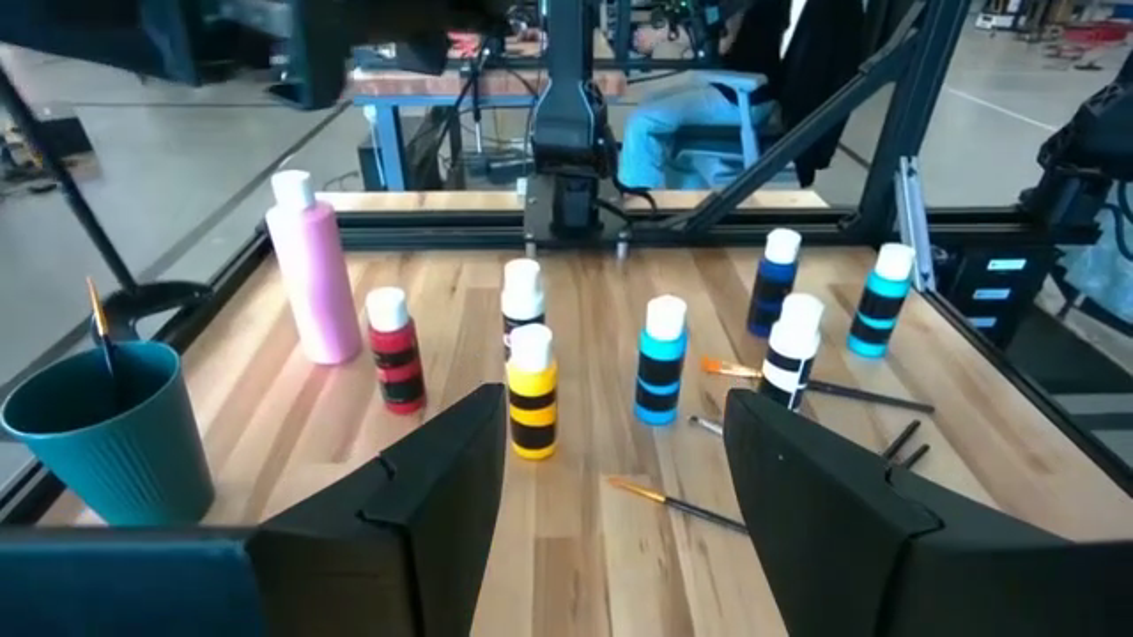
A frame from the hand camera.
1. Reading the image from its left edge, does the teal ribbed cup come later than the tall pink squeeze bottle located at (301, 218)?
no
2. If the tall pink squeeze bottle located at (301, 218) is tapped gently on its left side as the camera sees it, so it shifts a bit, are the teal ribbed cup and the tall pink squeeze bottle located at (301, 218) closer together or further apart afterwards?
further apart
